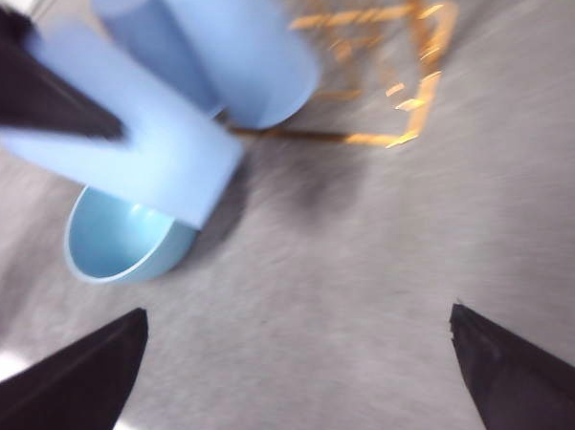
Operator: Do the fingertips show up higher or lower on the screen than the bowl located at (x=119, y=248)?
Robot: In the camera image, the fingertips appear lower than the bowl located at (x=119, y=248).
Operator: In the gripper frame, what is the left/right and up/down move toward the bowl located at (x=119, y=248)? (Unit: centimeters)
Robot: In gripper coordinates, pointing the fingers straight at the bowl located at (x=119, y=248) calls for a shift of 16.1 centimeters to the left and 9.4 centimeters down.
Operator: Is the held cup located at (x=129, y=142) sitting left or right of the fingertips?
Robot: Left, judging by the image.
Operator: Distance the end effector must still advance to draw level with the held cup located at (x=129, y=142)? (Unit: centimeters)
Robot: Around 6.5 centimeters to go.
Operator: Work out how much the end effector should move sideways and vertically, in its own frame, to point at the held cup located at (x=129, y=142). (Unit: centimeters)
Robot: You'd move 6.7 centimeters to the left and 3.8 centimeters up.
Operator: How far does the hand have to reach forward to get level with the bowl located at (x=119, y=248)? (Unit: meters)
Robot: Close to 0.246 meters.
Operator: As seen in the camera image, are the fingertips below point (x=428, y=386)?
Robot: No.
